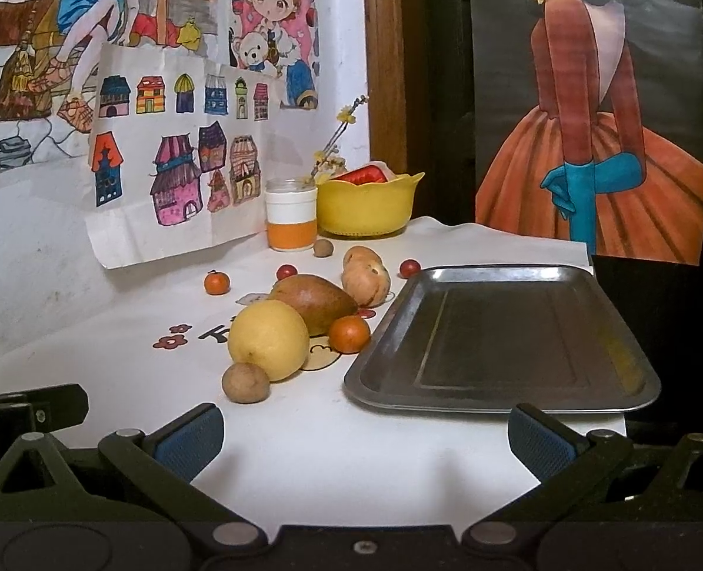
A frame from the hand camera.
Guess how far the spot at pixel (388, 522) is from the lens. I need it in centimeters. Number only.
17.5
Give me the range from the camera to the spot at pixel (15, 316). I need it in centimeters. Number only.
33.9
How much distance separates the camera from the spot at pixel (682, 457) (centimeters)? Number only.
6.3
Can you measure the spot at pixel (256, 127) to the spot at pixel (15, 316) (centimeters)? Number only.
45.0
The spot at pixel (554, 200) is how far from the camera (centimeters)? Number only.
94.8
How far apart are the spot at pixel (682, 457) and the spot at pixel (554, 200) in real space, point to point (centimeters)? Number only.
100.4
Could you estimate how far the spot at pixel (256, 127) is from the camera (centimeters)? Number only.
64.7
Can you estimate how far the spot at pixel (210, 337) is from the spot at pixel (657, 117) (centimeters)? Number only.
102.2
